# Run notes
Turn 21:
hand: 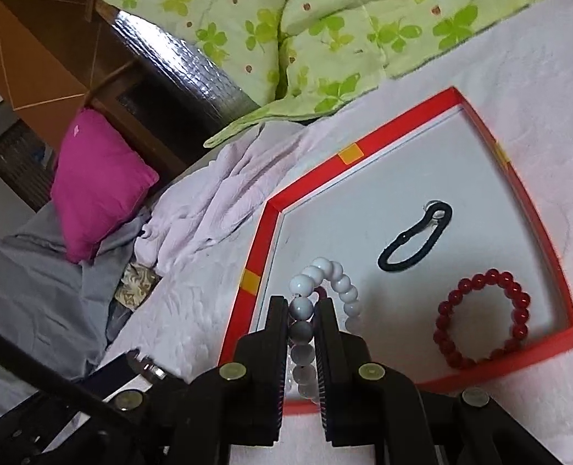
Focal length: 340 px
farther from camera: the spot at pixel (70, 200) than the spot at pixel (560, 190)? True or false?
True.
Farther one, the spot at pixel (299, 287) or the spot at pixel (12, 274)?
spot at pixel (12, 274)
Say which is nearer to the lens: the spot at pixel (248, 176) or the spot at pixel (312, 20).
spot at pixel (248, 176)
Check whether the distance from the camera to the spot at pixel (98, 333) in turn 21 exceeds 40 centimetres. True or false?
True.
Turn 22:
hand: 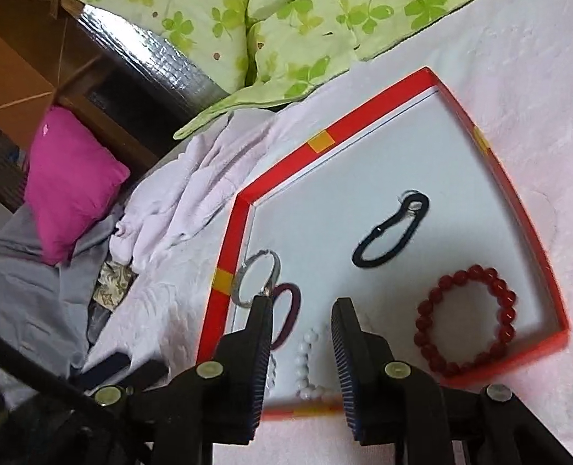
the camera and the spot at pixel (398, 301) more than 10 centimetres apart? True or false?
True.
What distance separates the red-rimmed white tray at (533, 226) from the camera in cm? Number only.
13.5
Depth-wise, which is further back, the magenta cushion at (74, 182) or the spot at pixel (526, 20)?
magenta cushion at (74, 182)
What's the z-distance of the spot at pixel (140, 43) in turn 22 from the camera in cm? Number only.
86.1
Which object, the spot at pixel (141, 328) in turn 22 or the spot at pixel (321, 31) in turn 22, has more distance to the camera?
spot at pixel (321, 31) in turn 22
